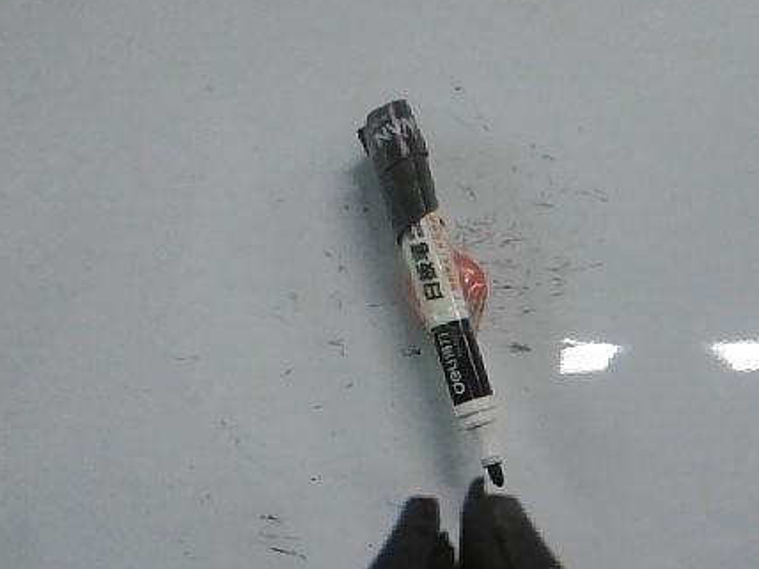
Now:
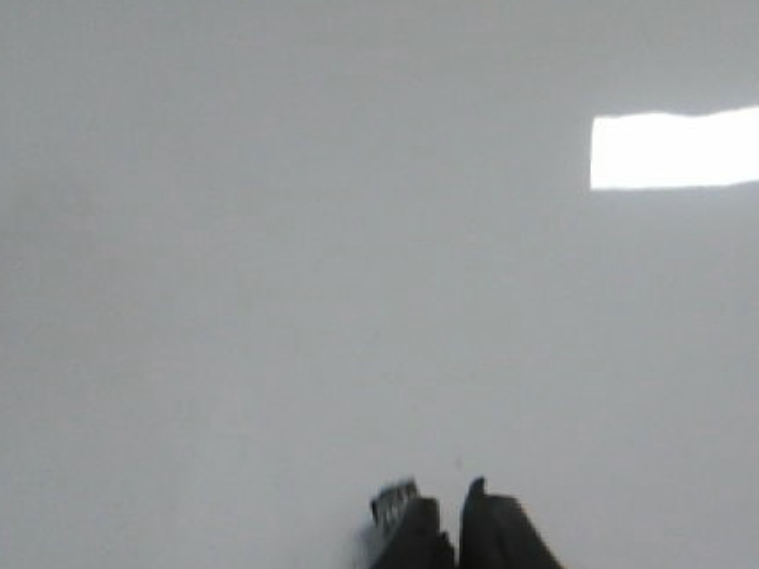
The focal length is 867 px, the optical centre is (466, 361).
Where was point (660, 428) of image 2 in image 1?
[693, 33]
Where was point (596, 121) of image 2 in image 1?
out of view
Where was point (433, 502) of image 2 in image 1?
on the gripper
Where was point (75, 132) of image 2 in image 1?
out of view
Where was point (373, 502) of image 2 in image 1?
[360, 130]
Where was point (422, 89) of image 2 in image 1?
out of view
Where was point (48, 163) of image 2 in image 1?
out of view
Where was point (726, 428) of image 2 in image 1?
out of view
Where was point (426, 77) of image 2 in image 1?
out of view
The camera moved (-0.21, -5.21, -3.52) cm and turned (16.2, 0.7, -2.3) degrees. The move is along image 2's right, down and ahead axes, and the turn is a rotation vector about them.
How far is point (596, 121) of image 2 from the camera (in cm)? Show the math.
Same point in image 1: out of view, so can't triangulate
Depth: about 43.4 cm
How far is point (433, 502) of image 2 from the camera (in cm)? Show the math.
Same point in image 1: it moves with the camera, so can't triangulate
Depth: about 12.3 cm
